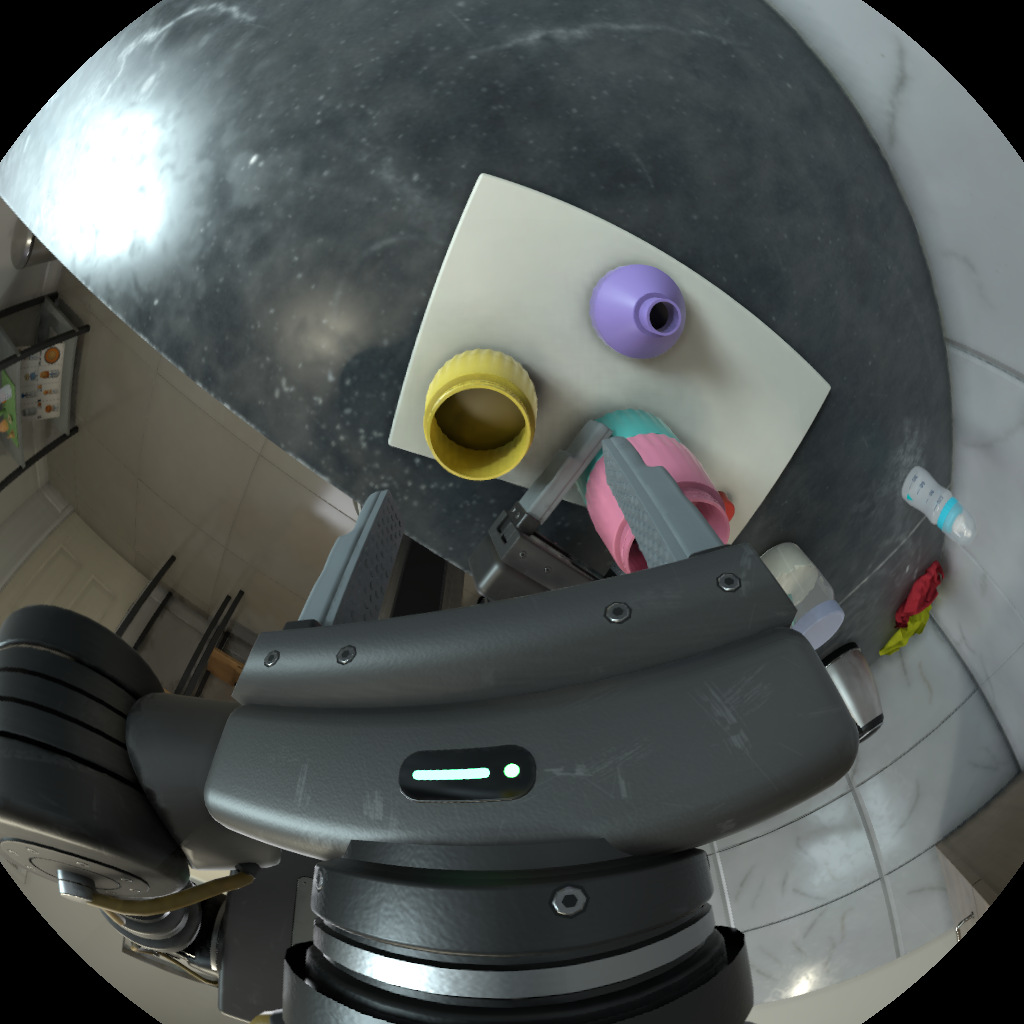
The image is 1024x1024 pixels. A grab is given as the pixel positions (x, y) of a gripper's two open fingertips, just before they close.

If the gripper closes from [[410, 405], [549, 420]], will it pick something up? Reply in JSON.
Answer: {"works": true}

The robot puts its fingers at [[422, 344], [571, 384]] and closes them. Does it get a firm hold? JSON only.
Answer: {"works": false, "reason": "slips"}

